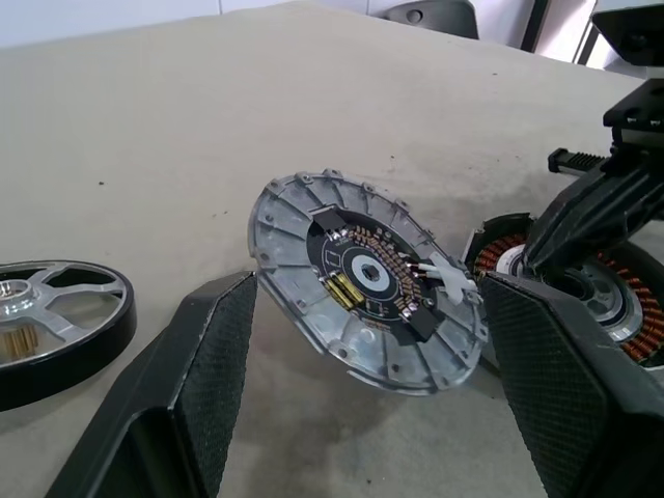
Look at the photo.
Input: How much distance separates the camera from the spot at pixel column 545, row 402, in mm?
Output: Somewhere near 73 mm.
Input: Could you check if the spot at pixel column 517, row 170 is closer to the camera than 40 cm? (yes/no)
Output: Yes.
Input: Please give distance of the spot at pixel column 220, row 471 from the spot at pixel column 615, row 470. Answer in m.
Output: My estimate is 0.063 m.
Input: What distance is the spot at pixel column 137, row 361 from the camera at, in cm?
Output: That's 6.5 cm.
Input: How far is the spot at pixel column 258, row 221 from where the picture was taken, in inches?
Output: Maybe 5.2 in.
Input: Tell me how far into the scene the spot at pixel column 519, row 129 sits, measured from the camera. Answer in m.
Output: Roughly 0.338 m.
